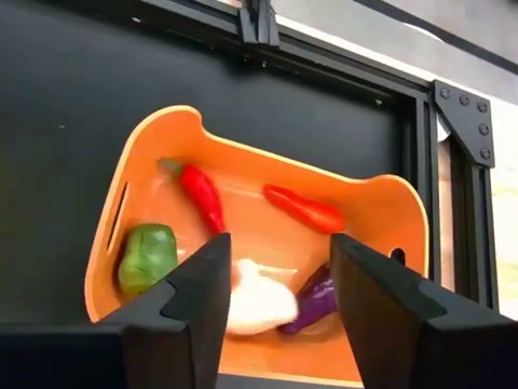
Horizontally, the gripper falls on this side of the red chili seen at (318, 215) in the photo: left
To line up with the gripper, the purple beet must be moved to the left in this image.
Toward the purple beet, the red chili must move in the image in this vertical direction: down.
